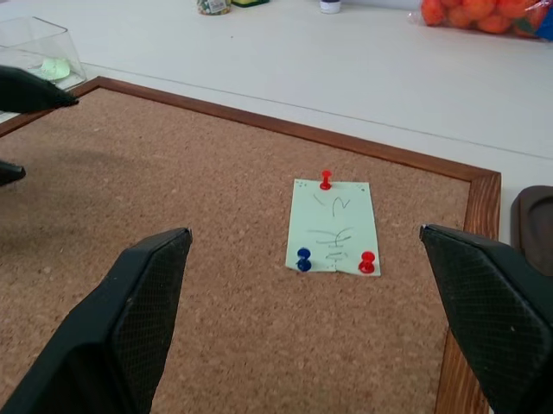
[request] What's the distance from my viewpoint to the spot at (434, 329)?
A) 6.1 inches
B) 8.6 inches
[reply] A
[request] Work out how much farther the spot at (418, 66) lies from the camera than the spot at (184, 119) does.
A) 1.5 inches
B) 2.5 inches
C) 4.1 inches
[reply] C
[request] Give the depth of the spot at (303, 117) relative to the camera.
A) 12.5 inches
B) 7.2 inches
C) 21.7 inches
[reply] A
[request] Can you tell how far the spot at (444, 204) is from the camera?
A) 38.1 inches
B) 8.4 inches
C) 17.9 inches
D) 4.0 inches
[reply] B
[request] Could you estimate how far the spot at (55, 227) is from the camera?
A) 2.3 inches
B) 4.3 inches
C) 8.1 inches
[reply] C
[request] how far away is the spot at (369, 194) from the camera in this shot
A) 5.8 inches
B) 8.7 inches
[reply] B
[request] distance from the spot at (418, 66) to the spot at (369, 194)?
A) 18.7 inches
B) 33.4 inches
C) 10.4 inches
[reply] C
